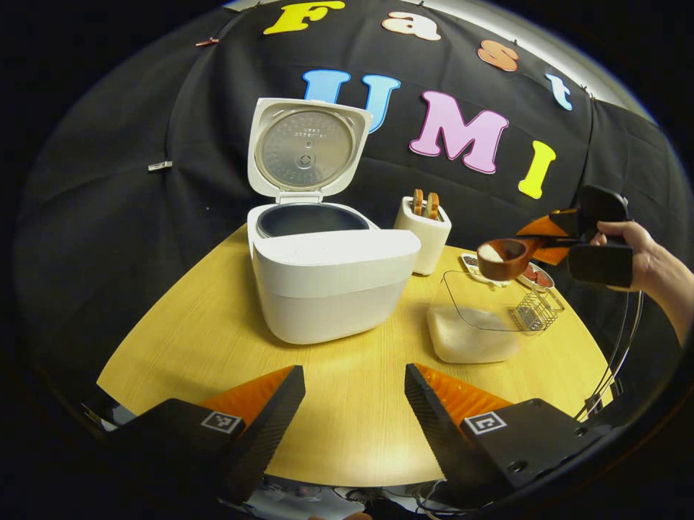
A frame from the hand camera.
Q: Estimate the distance from the camera to point (181, 246). Use meters. Tell me briefly.
A: Somewhere near 0.75 meters.
Q: From the camera, how far is the white rice cooker seen at (328, 279), in meters? Answer in a sentence.
A: That's 0.25 meters.
Q: Estimate how far from the lens the round wooden table seen at (350, 425) is. Use meters. Tell me briefly.
A: 0.23 meters, roughly.
Q: Estimate the depth separation of the white chopstick holder seen at (426, 230) relative to point (369, 319). Use meters. Tell me briefly.
A: Around 0.16 meters deeper.
Q: From where the camera stands, is point (258, 219) or point (340, 253) closer? Answer in a sentence.
A: The nearer one is point (340, 253).
